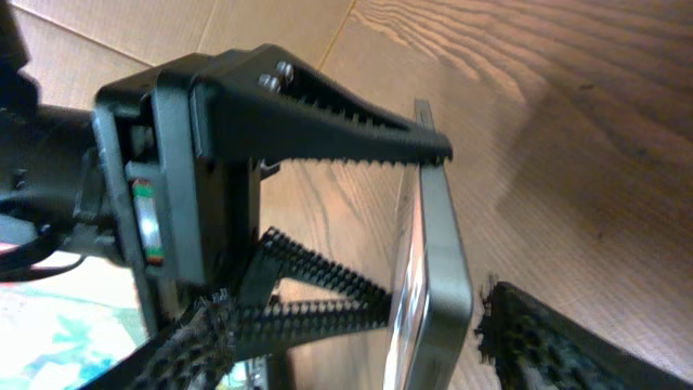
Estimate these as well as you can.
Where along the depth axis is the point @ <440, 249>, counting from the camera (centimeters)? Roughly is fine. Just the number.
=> 7
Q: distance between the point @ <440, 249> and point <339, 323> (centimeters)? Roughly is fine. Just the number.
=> 9
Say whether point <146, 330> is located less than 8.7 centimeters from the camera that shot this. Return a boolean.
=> False
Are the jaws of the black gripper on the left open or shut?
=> The jaws of the black gripper on the left are open.
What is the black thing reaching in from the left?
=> a robot gripper with ridged fingers
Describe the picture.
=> A black robot gripper with ridged fingers reaches in from the left beside a thin, pale, upright object above a brown wood-grain surface, with two blurry dark fingers at the bottom edge.
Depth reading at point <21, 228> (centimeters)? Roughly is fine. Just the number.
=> 11
